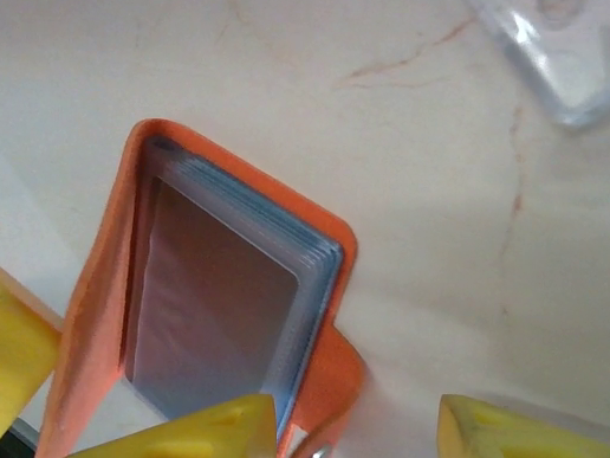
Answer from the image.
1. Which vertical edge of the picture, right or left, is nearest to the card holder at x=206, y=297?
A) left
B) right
A
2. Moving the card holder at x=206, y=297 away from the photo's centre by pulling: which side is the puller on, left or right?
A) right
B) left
B
